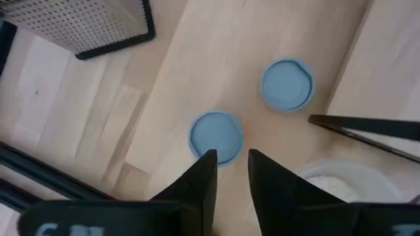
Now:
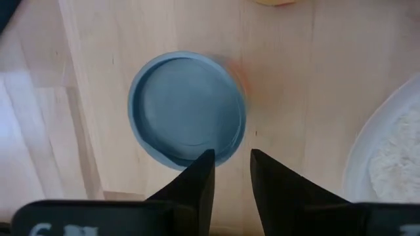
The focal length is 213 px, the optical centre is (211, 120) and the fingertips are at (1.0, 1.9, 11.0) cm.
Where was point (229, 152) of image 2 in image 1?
[228, 161]
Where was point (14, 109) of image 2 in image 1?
[98, 88]
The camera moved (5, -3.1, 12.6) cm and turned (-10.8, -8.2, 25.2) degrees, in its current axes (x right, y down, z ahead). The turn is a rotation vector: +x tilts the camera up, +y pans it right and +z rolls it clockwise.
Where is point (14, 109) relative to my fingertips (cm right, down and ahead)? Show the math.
Match in image 1: (98, 88)
Lens distortion: small
With the camera's turn undone = (98, 88) rotated by (10.8, 8.2, -25.2) degrees = (121, 94)
Disparity in x = 121 - 14 = 107 px
Pixels from centre = 121 - 211 = -90 px
Depth = (focal length * move right - pixels from centre * move ahead) / disparity = (213 * 5 - (-90) * 12.6) / 107 = (1065 - (-1134)) / 107 = 2199 / 107 = 20.6 cm
Right of the camera: about -19.3 cm
Down from the camera: about -1.0 cm
From the fingertips = (right, down, depth) - fingertips = (-19.3, -1.0, 20.6) - (1.0, 1.9, 11.0) = (-20.3, -2.9, 9.6) cm
Would the fingertips close on that exact spot? no
